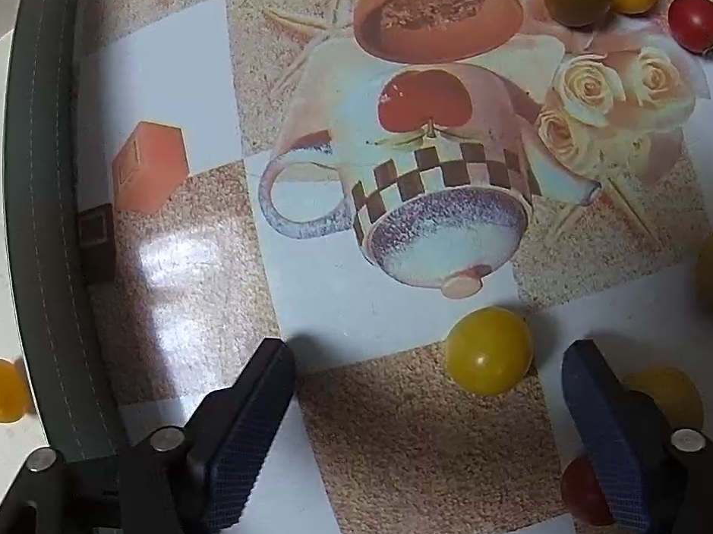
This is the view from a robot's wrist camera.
If one sentence says the yellow cherry tomato at (488, 347) is not left of centre and another says the yellow cherry tomato at (488, 347) is not right of centre, which sentence is correct, the first or the second? -> the first
Suppose the yellow cherry tomato at (488, 347) and a cup placed at the exact middle of the image trade positions. Which way does the cup travel, right or left? -> right
